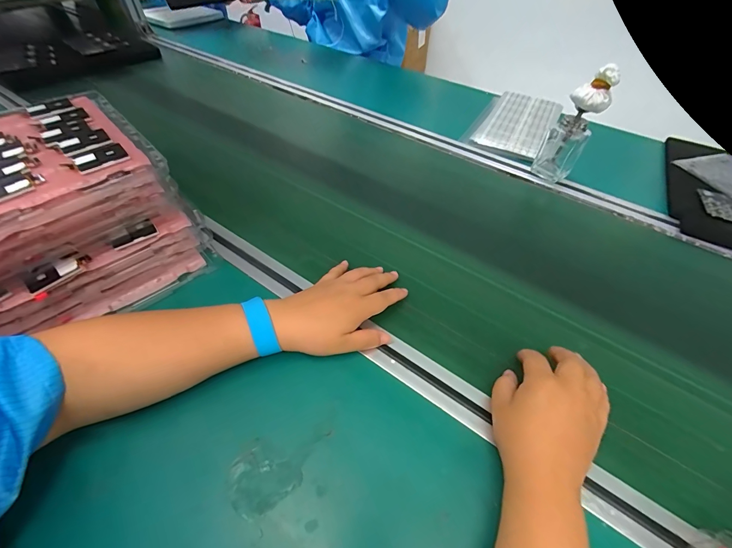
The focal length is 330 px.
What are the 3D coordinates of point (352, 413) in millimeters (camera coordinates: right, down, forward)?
(-13, 132, 316)

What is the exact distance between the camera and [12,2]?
36.04 inches

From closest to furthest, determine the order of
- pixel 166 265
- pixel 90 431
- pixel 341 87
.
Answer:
pixel 90 431
pixel 166 265
pixel 341 87

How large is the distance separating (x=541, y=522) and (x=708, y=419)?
247 millimetres

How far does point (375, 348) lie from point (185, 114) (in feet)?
2.35

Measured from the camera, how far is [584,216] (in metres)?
0.55

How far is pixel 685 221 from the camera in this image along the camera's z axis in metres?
0.52

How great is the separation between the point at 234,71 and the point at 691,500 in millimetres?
1180

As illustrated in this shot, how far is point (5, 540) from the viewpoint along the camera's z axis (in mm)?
247

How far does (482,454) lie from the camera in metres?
0.29

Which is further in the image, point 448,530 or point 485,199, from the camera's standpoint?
point 485,199

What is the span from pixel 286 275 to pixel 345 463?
23.5 cm

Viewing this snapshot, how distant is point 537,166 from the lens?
60.3 cm

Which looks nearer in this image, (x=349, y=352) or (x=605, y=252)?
(x=349, y=352)

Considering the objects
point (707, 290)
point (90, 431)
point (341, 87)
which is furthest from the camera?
point (341, 87)

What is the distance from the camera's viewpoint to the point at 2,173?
0.33 metres

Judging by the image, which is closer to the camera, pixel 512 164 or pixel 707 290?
pixel 707 290

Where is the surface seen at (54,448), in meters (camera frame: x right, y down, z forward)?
(-0.260, 0.146, 0.280)

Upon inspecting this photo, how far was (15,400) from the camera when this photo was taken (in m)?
0.24

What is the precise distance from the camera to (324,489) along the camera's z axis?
27.8cm

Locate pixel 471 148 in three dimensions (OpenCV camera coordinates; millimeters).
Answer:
(207, -248, 661)

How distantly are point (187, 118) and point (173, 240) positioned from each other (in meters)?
0.49

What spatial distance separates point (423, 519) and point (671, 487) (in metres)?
0.23
